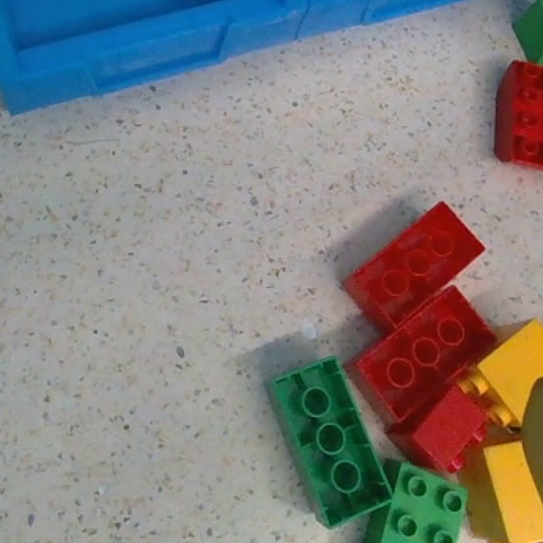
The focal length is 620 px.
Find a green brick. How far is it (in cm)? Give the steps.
Location: (340, 468)
Endpoints: (293, 457), (364, 428)
Span in the image = √((364 − 293)² + (457 − 428)²) = 77 px
Physical span ≈ 3.4 cm
Distance from the camera = focal length × physical span / span in the image = 620 × 3.4 / 77 = 27.4 cm
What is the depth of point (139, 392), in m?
0.284
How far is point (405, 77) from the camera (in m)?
0.356
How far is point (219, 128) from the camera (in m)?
0.334
